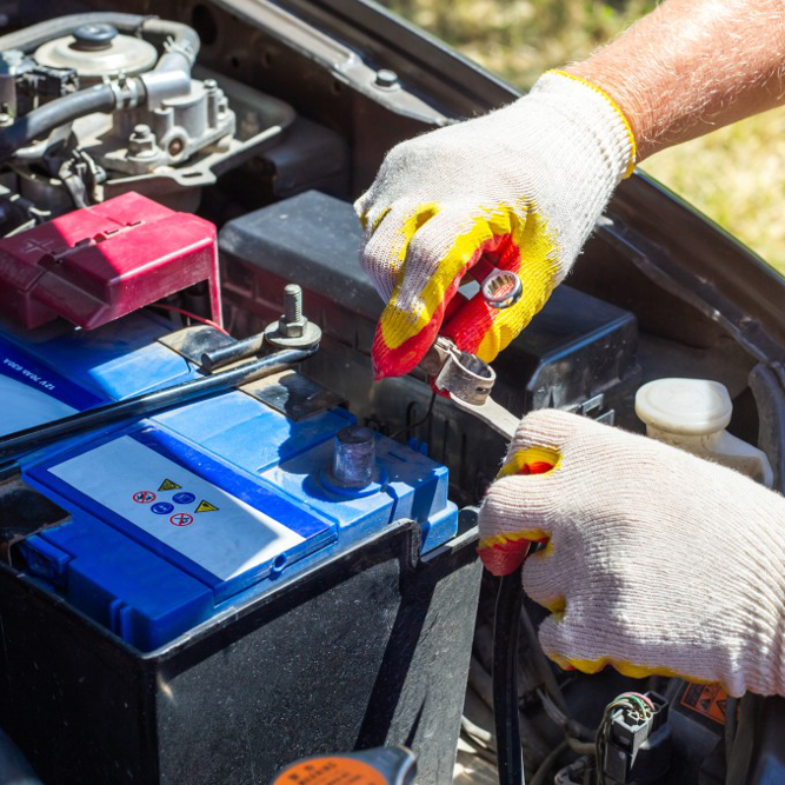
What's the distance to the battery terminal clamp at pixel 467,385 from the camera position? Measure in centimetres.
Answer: I'd estimate 85.4cm.
